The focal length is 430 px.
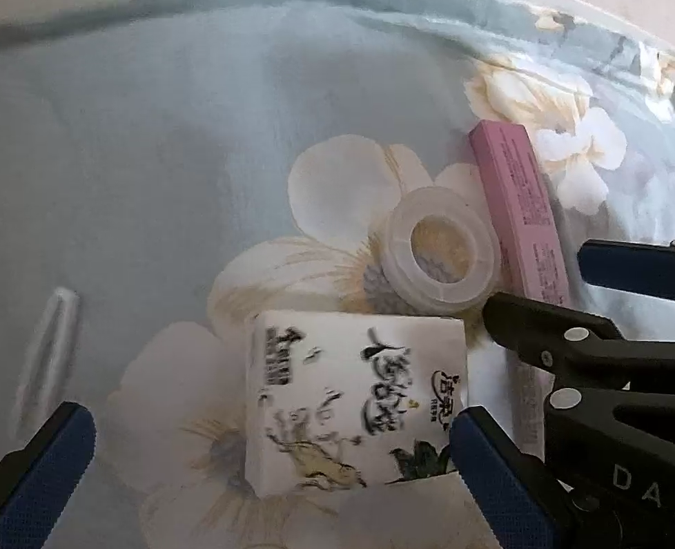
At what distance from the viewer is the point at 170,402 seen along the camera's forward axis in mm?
123

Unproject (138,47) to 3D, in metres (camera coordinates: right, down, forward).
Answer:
(-0.079, -0.100, 0.148)

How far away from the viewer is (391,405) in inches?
4.52

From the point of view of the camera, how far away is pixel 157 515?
109 millimetres

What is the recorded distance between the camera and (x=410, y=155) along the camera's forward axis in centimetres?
17.0

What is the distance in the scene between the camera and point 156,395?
12.2cm

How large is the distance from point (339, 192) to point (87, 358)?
106 millimetres

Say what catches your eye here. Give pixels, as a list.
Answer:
- tissue pack (356, 405)

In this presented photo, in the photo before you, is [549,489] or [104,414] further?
[104,414]

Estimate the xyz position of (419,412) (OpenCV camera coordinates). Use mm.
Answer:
(25, 39, 117)

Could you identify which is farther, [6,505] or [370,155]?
[370,155]

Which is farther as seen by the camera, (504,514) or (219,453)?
(219,453)

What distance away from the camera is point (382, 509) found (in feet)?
0.442

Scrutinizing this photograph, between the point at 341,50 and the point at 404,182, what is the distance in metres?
0.068

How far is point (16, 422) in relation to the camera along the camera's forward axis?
10.2cm

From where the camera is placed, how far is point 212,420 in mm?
126

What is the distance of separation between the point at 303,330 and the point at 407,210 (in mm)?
64

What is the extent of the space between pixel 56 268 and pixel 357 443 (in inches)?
4.47
